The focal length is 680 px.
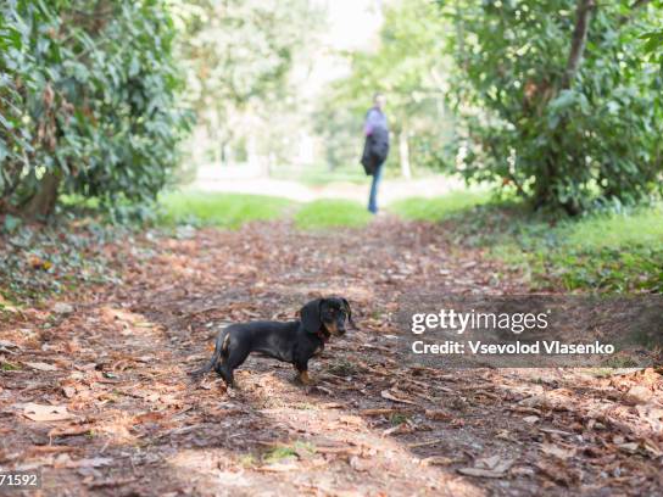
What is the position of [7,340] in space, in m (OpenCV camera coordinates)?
(-2.53, 0.72, 5.30)

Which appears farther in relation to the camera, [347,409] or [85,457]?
[347,409]

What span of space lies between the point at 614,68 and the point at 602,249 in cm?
297

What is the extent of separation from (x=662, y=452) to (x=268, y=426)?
1997 millimetres

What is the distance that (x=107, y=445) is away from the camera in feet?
11.2

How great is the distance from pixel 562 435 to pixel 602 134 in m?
7.03

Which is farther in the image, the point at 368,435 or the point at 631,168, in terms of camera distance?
the point at 631,168

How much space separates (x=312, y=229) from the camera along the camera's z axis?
1341 cm

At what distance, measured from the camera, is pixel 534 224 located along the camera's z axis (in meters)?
10.7

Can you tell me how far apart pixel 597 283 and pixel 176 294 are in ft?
14.6

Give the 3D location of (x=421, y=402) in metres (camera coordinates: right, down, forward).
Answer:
(0.55, 0.95, 4.17)

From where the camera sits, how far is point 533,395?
428 cm

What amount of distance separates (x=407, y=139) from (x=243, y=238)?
28.1m

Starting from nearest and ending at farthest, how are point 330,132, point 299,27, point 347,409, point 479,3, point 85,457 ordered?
point 85,457
point 347,409
point 479,3
point 299,27
point 330,132

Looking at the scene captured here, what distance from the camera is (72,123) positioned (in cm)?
878

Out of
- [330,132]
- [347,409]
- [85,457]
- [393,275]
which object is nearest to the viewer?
[85,457]

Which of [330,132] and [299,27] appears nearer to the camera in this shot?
[299,27]

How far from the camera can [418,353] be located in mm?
5247

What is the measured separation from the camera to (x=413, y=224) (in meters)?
13.7

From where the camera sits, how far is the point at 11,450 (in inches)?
131

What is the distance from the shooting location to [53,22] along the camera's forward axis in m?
6.65

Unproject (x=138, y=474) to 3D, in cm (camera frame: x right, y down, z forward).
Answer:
(-88, 103, 310)

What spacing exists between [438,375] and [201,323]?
7.77 ft
